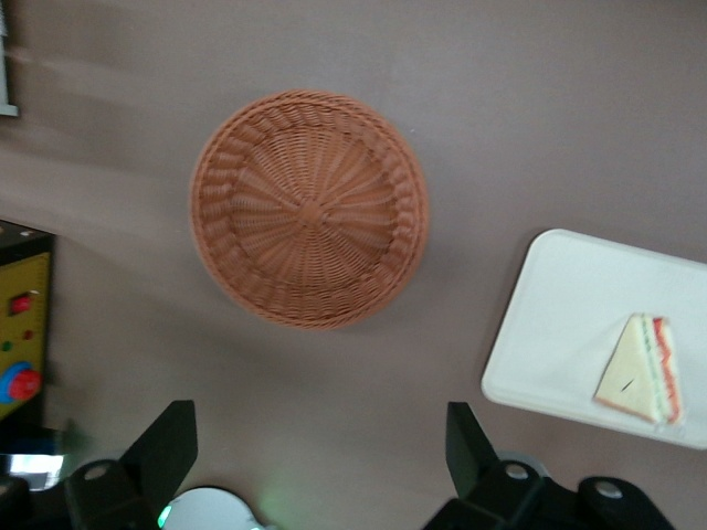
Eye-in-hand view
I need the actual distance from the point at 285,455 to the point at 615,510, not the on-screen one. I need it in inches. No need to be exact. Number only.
26
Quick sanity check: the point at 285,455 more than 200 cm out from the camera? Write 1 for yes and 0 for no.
0
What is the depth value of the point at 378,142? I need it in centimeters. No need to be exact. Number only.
51
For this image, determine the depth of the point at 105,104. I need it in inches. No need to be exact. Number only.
22
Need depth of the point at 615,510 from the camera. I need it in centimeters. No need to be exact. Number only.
9
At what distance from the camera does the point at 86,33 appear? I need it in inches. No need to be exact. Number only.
21
